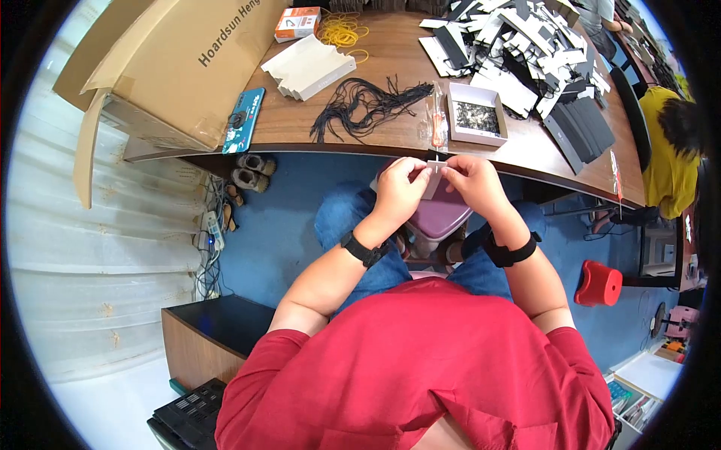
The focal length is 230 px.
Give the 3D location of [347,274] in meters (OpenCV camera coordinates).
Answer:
(-0.019, 0.086, 0.345)

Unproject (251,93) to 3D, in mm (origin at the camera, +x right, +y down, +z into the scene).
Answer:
(-238, -274, 417)

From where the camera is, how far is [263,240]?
3.913 ft

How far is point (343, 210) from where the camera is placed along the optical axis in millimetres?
495

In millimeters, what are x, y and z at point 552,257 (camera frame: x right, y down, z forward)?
(1075, 219, 953)

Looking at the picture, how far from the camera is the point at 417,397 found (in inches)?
5.70

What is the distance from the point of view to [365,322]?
0.23 m

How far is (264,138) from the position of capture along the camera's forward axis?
403mm

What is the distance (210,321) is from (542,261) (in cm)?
121.9

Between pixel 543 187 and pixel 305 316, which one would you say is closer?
pixel 305 316

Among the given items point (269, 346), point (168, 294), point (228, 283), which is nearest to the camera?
point (269, 346)

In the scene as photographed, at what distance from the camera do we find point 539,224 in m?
0.96

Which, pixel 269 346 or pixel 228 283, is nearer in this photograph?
pixel 269 346

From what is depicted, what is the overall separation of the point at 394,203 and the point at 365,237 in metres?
0.07

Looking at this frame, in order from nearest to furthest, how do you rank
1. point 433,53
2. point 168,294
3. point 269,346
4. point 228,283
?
point 269,346 → point 433,53 → point 168,294 → point 228,283

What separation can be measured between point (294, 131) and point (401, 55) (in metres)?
0.27

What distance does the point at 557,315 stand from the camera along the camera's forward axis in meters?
0.23

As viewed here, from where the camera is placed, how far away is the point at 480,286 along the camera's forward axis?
0.46 meters

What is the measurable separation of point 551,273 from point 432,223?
369 millimetres

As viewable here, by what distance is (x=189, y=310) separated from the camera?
2.541 feet

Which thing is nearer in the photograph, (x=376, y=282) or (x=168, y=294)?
(x=376, y=282)

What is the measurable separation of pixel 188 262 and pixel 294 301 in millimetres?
1073

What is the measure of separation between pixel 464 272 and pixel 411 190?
314mm
